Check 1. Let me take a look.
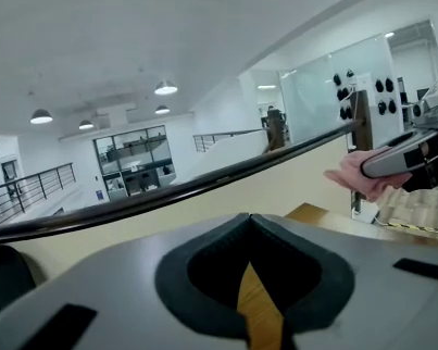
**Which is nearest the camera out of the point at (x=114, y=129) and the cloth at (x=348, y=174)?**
Pretty sure it's the cloth at (x=348, y=174).

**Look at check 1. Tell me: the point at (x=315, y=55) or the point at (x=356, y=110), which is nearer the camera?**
The point at (x=356, y=110).

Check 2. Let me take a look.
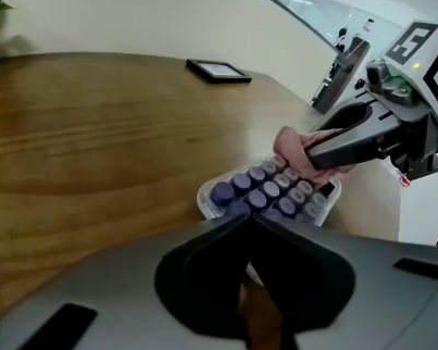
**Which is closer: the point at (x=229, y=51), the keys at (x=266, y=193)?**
The keys at (x=266, y=193) is the nearer one.

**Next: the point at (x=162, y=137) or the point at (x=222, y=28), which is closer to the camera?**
The point at (x=162, y=137) is closer to the camera.

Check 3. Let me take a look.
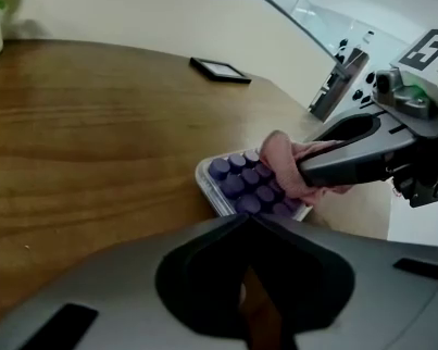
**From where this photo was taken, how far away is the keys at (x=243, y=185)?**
Maybe 0.14 meters.

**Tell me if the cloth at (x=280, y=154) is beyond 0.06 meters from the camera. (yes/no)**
yes

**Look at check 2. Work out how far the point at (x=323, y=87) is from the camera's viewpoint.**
The point at (x=323, y=87) sits about 1.04 meters away.

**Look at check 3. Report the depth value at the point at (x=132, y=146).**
Around 0.16 meters.

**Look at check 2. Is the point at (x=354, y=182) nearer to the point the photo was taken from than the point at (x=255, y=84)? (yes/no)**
yes

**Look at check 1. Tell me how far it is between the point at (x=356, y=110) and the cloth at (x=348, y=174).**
Approximately 1.57 meters.

